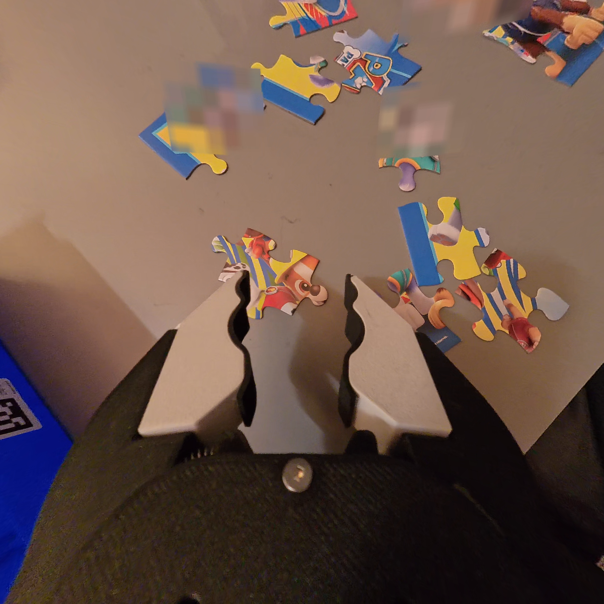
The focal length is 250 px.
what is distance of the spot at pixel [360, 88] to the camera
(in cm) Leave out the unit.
20.4
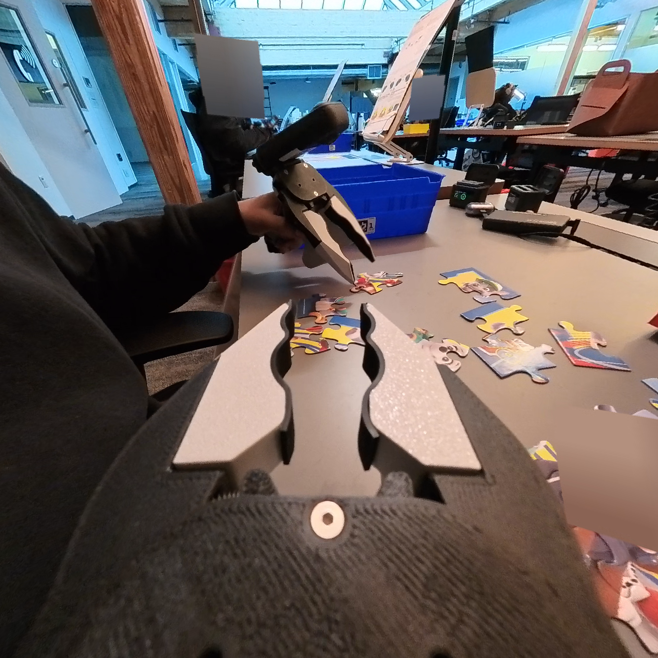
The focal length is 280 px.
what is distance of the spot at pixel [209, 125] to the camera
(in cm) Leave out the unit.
170.6
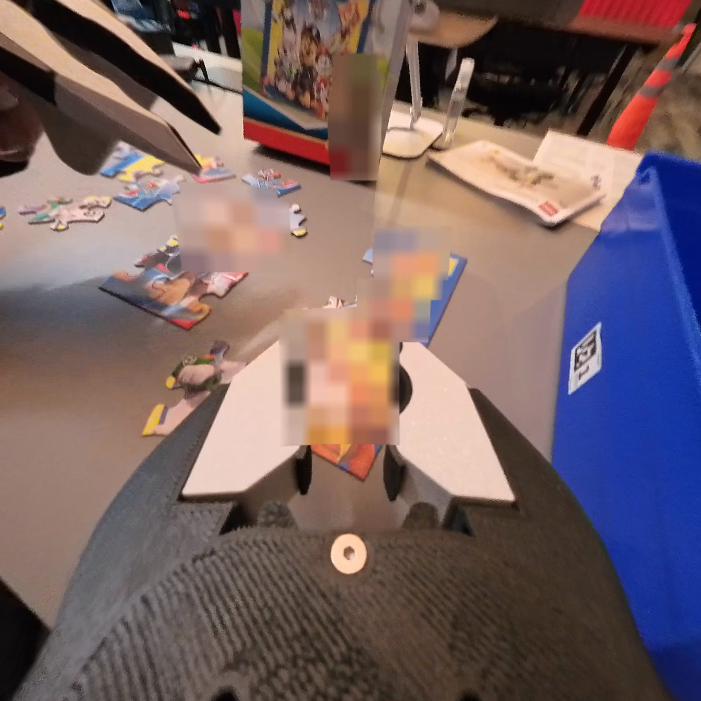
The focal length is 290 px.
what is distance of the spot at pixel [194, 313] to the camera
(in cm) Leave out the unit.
22.6
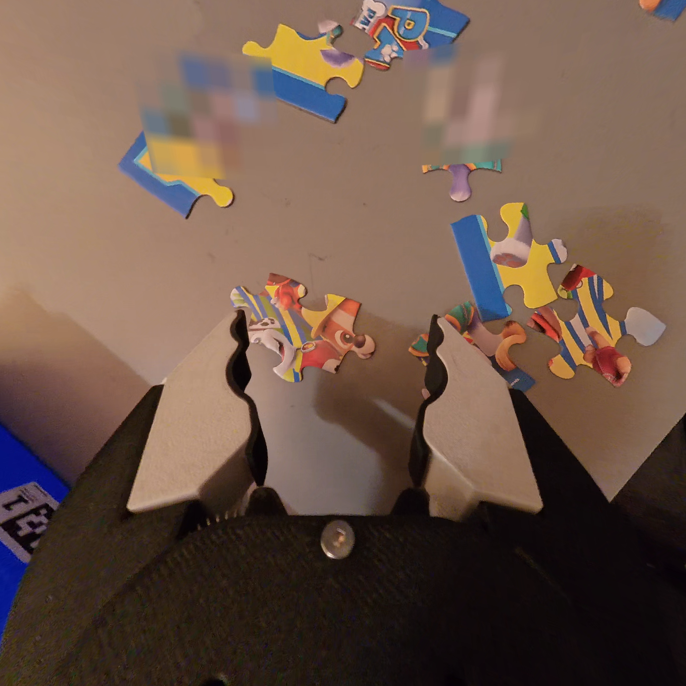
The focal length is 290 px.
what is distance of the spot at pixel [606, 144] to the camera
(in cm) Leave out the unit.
16.4
